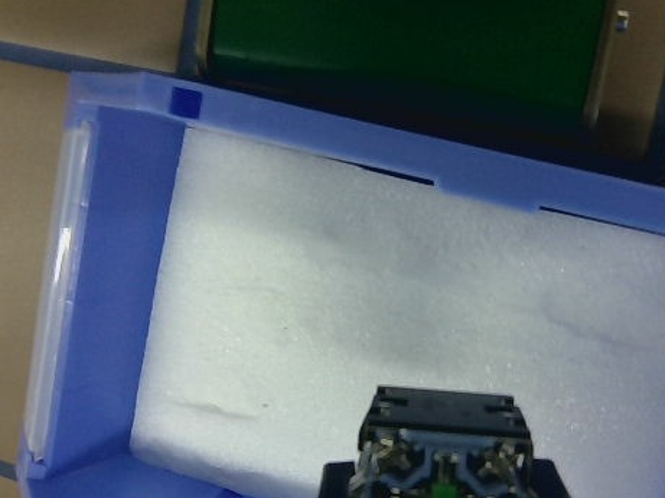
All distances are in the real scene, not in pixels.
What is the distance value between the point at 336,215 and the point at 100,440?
6.39 inches

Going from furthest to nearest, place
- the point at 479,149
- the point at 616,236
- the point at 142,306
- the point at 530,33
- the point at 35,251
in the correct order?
the point at 35,251
the point at 142,306
the point at 616,236
the point at 530,33
the point at 479,149

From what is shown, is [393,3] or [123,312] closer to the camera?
[393,3]

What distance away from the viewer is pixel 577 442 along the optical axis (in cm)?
28.9

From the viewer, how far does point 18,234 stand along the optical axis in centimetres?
38.6

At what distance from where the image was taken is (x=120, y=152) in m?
0.31

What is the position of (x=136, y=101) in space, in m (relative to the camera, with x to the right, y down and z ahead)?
(-0.061, -0.046, 0.216)

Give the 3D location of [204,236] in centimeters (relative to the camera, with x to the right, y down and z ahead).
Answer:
(-6.2, -0.6, 33.0)

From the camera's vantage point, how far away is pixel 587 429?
28.8 centimetres

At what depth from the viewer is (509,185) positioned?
7.48 inches

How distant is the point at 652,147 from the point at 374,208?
133mm

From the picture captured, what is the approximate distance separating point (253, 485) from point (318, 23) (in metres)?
0.22

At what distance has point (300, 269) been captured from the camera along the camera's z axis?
319mm

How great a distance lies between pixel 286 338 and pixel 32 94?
19.7cm

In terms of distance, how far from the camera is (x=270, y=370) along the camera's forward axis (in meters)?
0.33

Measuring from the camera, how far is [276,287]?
323 mm

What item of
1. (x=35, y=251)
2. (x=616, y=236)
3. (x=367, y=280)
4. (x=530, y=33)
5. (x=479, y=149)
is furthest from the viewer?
(x=35, y=251)

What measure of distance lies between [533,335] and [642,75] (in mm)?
131

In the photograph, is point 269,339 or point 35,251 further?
point 35,251

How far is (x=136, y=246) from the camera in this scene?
325mm

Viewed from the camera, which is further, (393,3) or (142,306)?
(142,306)

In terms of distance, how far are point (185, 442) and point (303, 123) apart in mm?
204

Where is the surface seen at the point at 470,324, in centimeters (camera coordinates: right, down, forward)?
(6.3, 3.4, 29.8)
